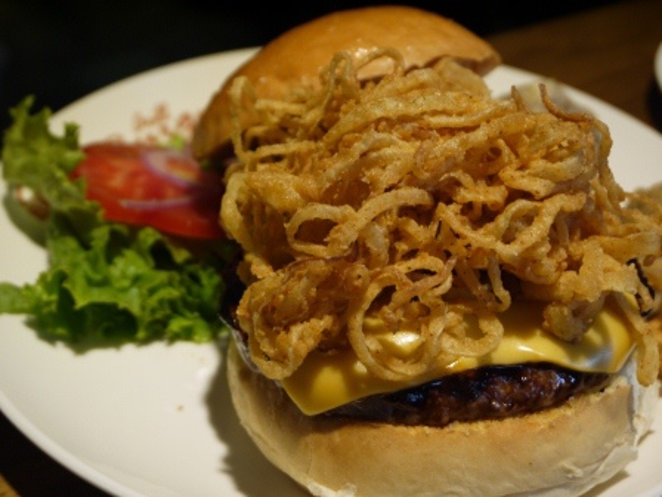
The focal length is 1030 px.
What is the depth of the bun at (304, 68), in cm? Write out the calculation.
Edges: (190, 145), (496, 51)
True size ≈ 11.6 cm
Size in the image = √((496 - 190)² + (145 - 51)²) = 320 px
Depth = focal length × true size / size in the image = 1030 × 11.6 / 320 = 37.3 cm
